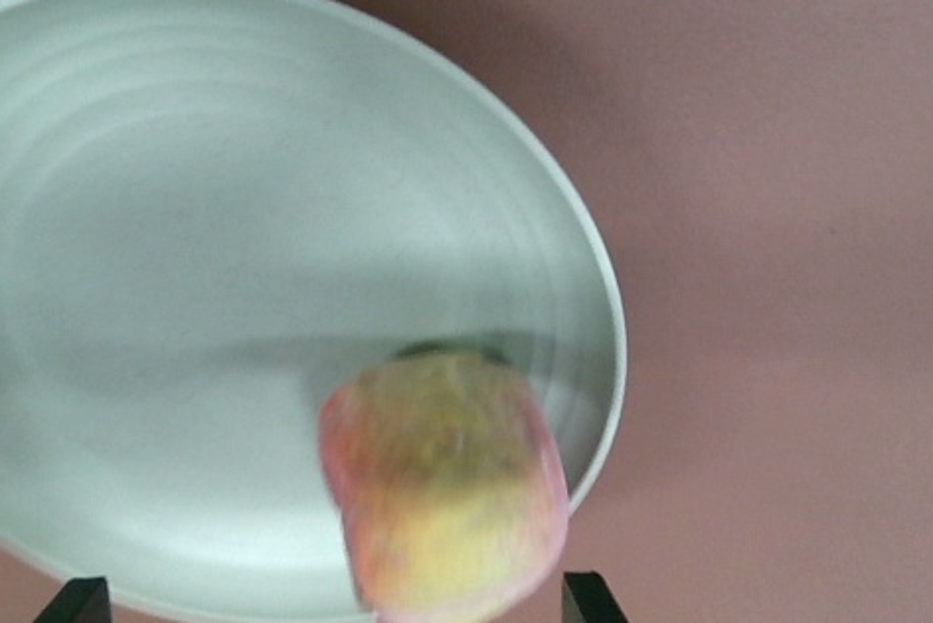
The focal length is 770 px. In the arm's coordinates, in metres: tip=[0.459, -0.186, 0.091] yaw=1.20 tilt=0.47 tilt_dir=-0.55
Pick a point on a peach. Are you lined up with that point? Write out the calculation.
Peach: pixel (441, 487)
Going straight down, the gripper lands at: (360, 444)
Offset right in the image ~ 0.022 m
Offset up in the image ~ 0.000 m
Image right, in the arm's axes = (cos(yaw), sin(yaw)) = (cos(1.20), sin(1.20)) = (0.362, 0.932)
Image up, in the arm's axes = (-sin(yaw), cos(yaw)) = (-0.932, 0.362)
Move = offset right * image right + offset up * image up = 0.022 * (0.362, 0.932) + 0.000 * (-0.932, 0.362) = (0.008, 0.021) m
Target = tip + move = (0.459, -0.186) + (0.008, 0.021) = (0.467, -0.165) m
Distance to move = sqrt(0.008**2 + 0.021**2) = 0.022 m
Lined up (within 0.02 m)? 0.022 >= 0.02, so no
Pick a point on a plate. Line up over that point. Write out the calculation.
Plate: pixel (107, 269)
Going straight down, the gripper lands at: (360, 444)
Offset right in the image ~ -0.077 m
Offset up in the image ~ 0.028 m
Image right, in the arm's axes = (cos(yaw), sin(yaw)) = (cos(1.20), sin(1.20)) = (0.362, 0.932)
Image up, in the arm's axes = (-sin(yaw), cos(yaw)) = (-0.932, 0.362)
Move = offset right * image right + offset up * image up = -0.077 * (0.362, 0.932) + 0.028 * (-0.932, 0.362) = (-0.054, -0.062) m
Target = tip + move = (0.459, -0.186) + (-0.054, -0.062) = (0.405, -0.248) m
Distance to move = sqrt((-0.054)**2 + (-0.062)**2) = 0.082 m
Lined up before moving (within 0.02 m)? 0.082 >= 0.02, so no
